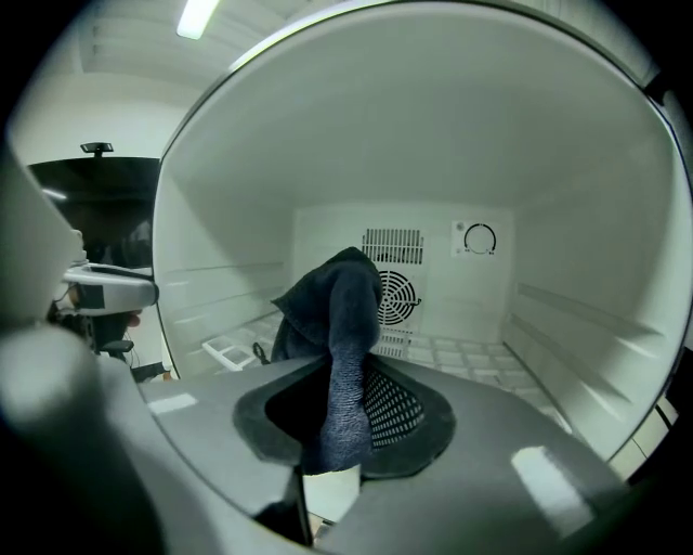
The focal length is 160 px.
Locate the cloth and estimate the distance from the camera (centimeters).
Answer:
(340, 324), 10.0 centimeters

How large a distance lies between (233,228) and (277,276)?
108mm

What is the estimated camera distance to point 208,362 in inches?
5.81

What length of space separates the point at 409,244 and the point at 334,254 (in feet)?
0.380

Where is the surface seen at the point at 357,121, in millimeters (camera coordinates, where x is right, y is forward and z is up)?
(4, 78, 91)

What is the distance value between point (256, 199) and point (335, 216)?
4.68 inches

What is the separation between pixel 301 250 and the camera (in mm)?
277

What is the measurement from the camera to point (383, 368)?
0.270 ft

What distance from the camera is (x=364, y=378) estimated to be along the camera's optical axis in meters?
0.088

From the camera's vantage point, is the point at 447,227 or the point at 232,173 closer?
the point at 232,173

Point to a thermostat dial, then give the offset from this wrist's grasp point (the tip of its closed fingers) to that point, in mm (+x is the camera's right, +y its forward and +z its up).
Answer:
(479, 239), offset (177, 76, 99)

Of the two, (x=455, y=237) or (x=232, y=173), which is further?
(x=455, y=237)

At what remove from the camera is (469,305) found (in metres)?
0.194

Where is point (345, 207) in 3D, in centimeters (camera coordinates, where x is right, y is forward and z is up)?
(-0.8, 24.0, 10.1)

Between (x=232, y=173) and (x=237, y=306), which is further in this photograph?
(x=237, y=306)

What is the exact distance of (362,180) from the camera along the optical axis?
0.165 m

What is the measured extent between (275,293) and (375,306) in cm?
20.7

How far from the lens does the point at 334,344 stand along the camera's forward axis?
0.313 ft

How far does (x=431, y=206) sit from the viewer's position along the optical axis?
198 mm
